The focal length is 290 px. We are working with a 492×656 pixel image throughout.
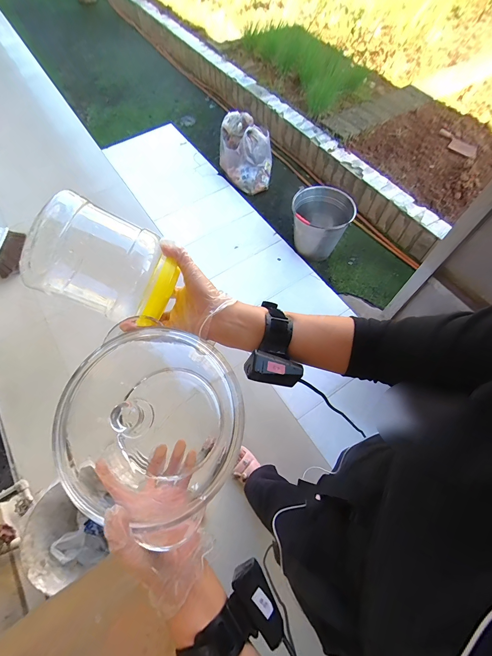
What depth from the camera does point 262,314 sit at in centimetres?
37.8

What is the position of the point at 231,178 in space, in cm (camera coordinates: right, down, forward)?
(-9.1, -93.0, 183.0)

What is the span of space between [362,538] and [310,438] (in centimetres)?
95.7

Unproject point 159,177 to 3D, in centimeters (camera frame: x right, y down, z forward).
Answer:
(-56.5, -97.9, 191.5)

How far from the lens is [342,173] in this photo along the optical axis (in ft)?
5.594

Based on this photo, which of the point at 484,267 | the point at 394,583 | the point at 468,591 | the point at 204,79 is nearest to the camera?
the point at 468,591

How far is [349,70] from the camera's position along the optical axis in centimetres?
188.4

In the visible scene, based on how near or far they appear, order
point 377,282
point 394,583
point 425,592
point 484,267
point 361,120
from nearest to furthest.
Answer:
point 425,592 → point 394,583 → point 484,267 → point 377,282 → point 361,120

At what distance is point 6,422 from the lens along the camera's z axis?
127.1 centimetres

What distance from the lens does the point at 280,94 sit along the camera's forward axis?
2.010 meters

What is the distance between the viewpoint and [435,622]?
0.608 ft

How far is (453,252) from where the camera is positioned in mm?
1011

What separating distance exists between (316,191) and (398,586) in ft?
5.179

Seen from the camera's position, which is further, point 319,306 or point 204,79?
point 204,79

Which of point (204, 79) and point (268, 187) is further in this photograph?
point (204, 79)

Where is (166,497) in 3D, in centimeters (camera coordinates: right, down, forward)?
(-10.0, 21.3, 36.8)

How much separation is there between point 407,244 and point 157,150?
1.723 metres

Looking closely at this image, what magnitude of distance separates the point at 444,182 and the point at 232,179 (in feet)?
3.974

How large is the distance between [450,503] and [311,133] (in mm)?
2037

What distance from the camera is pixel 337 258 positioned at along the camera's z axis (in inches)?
66.03

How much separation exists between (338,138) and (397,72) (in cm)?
86.1

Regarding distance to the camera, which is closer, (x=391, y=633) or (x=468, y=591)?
(x=468, y=591)

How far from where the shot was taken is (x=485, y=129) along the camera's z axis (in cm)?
190.4
